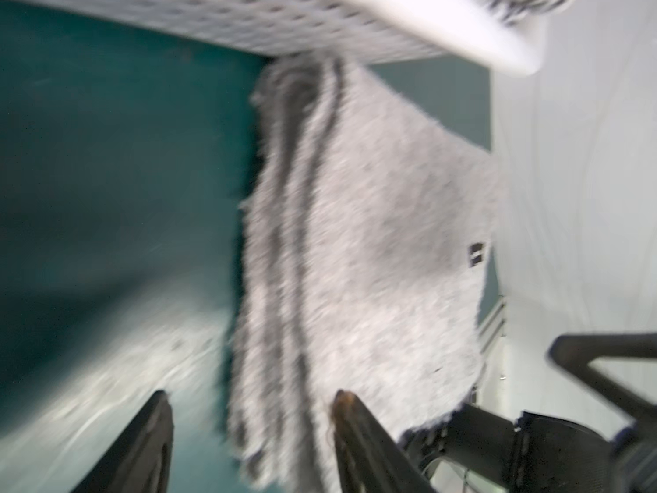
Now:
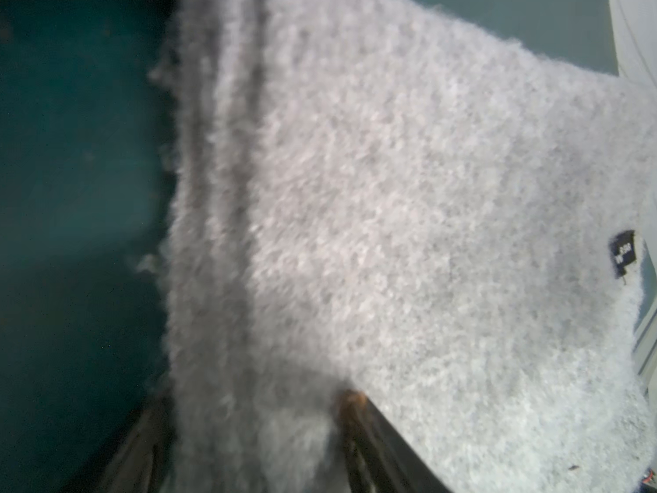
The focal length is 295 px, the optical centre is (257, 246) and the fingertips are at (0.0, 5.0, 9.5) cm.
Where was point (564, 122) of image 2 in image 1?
[452, 170]
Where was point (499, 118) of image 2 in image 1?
[422, 162]
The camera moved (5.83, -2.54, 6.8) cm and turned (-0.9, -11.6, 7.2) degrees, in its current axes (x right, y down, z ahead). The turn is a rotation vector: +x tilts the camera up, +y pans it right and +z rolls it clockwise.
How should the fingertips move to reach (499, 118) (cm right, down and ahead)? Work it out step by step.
In image 1: (422, 162)
Lens distortion: small
Corrected for the turn = (422, 162) rotated by (0.9, 11.6, -7.2) degrees = (498, 117)
Disparity in x = 498 - 499 = -1 px, too small to triangulate
Depth by eye ≈ 11.0 cm
Right of the camera ≈ 9.1 cm
Down from the camera ≈ -4.5 cm
From the fingertips = (right, down, depth) - fingertips = (9.1, -4.5, 11.0) - (0.0, 5.0, 9.5) = (9.1, -9.5, 1.5) cm
Between the fingers? no
